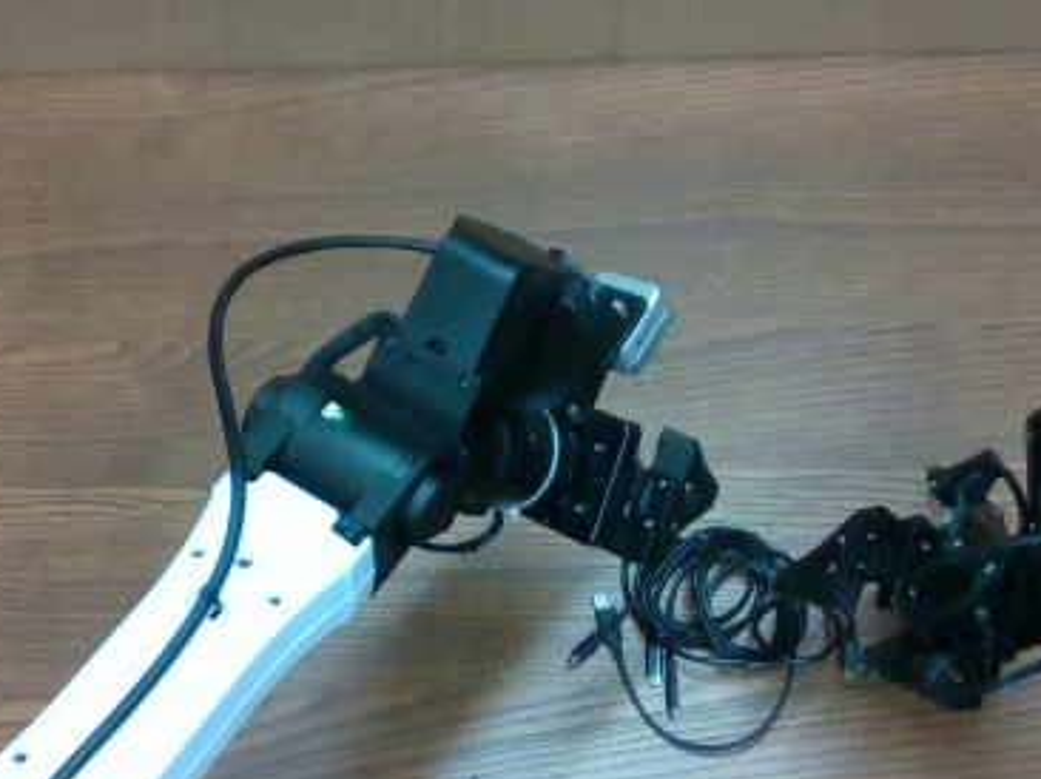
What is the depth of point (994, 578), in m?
0.713
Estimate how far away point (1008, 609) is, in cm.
70.4
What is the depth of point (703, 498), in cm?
68.9
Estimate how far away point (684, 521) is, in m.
0.667
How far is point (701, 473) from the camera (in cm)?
66.6
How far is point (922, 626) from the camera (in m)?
0.738
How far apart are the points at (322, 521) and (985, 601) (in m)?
0.410
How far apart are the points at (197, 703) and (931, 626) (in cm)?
46.1
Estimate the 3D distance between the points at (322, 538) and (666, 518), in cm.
21.5
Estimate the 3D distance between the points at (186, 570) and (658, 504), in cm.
25.3
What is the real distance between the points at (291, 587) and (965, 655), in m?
0.456
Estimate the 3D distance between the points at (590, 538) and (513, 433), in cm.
7.0
